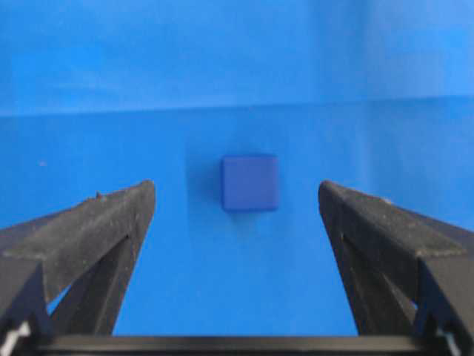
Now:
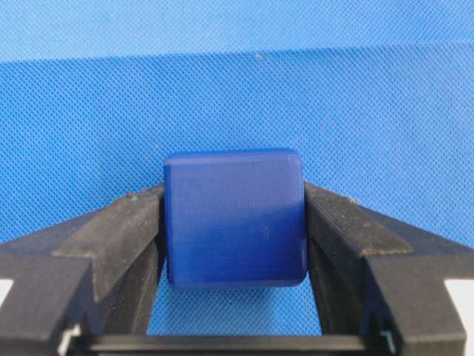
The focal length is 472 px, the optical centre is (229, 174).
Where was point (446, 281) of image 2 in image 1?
moved
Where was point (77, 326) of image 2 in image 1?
on the gripper
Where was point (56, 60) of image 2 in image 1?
[151, 111]
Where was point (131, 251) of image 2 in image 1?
on the gripper
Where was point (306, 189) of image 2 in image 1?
moved
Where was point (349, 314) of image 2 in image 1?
on the gripper
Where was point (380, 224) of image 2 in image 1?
on the gripper
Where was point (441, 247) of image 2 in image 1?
on the gripper
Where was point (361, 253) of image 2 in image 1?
on the gripper
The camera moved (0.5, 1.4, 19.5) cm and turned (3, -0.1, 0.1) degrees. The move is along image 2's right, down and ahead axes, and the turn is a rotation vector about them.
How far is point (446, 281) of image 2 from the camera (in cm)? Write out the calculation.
Same point in image 1: it moved, so can't triangulate
Estimated depth: about 8.8 cm
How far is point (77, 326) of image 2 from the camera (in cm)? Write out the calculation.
Same point in image 1: it moves with the camera, so can't triangulate
Estimated depth: about 8.9 cm
